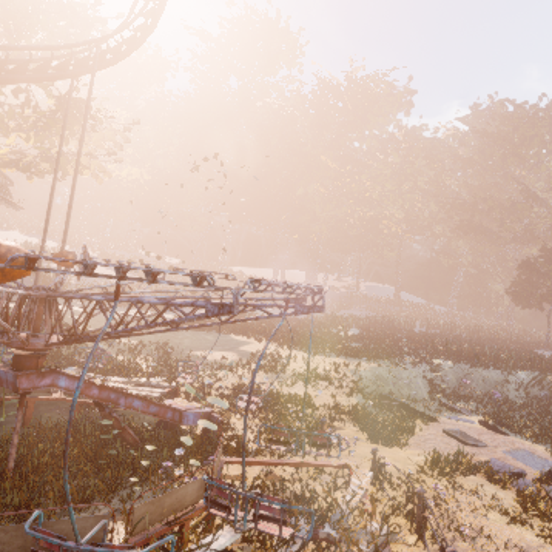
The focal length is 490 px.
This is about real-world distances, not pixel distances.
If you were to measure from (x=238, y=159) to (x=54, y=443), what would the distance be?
54.9 meters

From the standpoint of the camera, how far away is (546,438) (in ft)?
58.6

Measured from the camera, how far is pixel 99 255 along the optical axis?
178 feet

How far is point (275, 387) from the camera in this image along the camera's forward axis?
19132 mm

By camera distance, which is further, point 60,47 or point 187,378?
point 60,47

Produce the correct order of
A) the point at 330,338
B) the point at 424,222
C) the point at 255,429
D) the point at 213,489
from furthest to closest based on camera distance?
the point at 424,222
the point at 330,338
the point at 255,429
the point at 213,489

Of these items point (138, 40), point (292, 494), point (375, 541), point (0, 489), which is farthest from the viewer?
point (138, 40)

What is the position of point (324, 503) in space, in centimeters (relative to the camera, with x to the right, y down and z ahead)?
(89, 419, 1006)

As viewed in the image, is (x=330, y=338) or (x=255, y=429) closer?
(x=255, y=429)

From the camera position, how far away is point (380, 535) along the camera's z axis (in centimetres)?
709

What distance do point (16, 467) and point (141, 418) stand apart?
13.1ft

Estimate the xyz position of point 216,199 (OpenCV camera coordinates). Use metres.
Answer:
(-8.57, -11.24, 69.32)

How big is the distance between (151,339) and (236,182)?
4719 cm

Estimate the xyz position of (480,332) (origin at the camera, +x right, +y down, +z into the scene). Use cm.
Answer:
(1971, 504, 4968)

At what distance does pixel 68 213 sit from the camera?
18.5 meters

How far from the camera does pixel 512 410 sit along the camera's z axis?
21825 mm

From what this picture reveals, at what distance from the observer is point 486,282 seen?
215ft

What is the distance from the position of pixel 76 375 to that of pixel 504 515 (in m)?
8.72

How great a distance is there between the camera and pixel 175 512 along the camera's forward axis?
23.9 ft

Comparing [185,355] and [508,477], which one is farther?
[185,355]

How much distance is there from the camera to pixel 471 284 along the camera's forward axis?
6713 centimetres

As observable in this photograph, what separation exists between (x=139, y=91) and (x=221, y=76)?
17559 millimetres

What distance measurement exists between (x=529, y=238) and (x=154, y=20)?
160 ft
